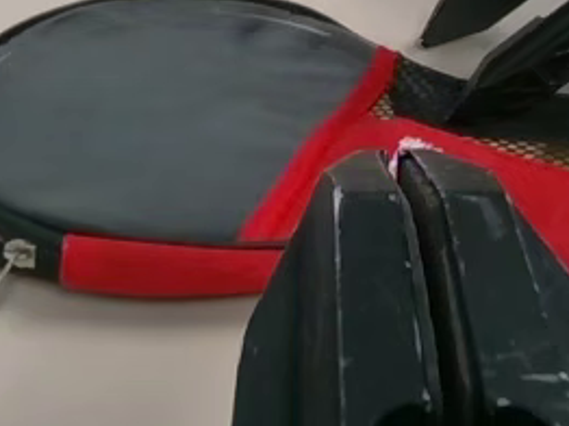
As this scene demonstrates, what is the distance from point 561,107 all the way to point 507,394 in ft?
0.916

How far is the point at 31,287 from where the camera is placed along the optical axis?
0.283m

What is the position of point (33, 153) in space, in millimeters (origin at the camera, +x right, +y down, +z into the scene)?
(-88, -21, 305)

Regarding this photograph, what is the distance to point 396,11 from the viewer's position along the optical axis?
1.323ft

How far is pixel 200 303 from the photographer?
275 mm

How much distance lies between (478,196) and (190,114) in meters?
0.253

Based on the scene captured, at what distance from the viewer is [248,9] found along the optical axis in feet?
1.227

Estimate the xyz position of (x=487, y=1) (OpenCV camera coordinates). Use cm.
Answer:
(8.9, -9.2, 36.3)

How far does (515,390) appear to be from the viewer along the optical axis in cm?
6.2

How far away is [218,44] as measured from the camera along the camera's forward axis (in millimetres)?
357

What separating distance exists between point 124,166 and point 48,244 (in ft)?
0.133

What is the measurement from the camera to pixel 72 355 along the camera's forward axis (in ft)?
0.858

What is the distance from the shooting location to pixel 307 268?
7.4cm

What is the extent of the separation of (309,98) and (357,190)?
25.2 centimetres

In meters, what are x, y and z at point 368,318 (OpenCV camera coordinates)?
(0.006, 0.008, 0.066)

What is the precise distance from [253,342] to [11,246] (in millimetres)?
221

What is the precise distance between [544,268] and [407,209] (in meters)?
0.013

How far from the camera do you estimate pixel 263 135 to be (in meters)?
0.311
